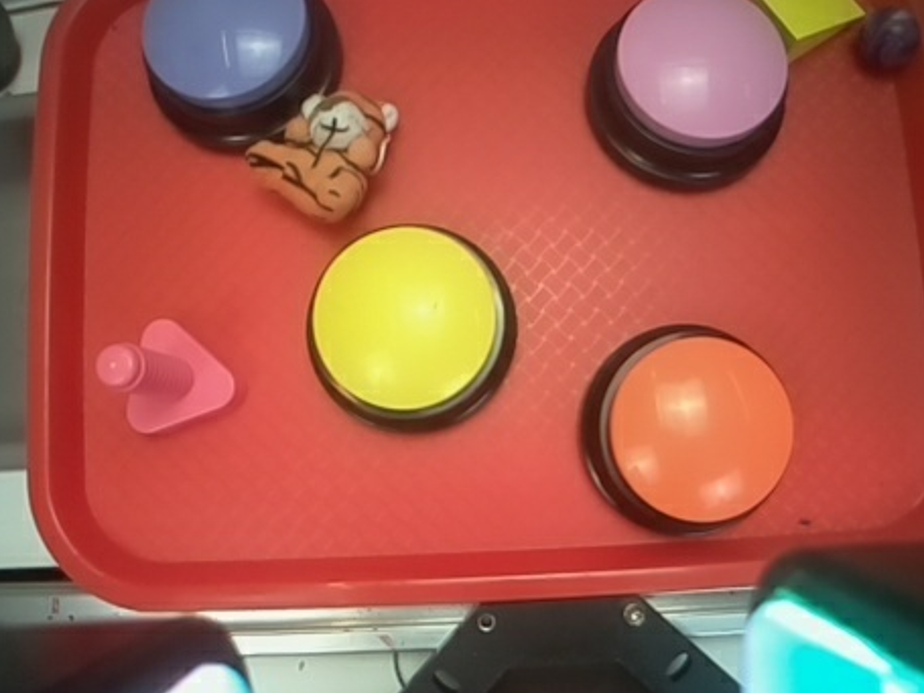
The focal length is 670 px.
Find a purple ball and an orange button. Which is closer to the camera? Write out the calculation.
Purple ball: pixel (886, 39), depth ≈ 28.8 cm
Orange button: pixel (697, 425), depth ≈ 25.8 cm
Comparison: 25.8 < 28.8
Closer to the camera: orange button
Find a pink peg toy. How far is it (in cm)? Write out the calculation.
Position in the image: (161, 374)
Endpoints: (126, 403), (206, 350)
Size in pixels = √((206 − 126)² + (403 − 350)²) = 96 px
Actual size ≈ 3.9 cm
Depth = focal length × actual size ÷ size in pixels = 670 × 3.9 ÷ 96 = 27.2 cm
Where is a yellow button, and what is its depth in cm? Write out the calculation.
Position in the image: (411, 322)
Endpoints: (309, 328), (514, 328)
Size in pixels = 514 − 309 = 205 px
Actual size ≈ 8.1 cm
Depth = focal length × actual size ÷ size in pixels = 670 × 8.1 ÷ 205 = 26.5 cm
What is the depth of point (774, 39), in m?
0.28
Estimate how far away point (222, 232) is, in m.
0.29
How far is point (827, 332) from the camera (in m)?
0.30
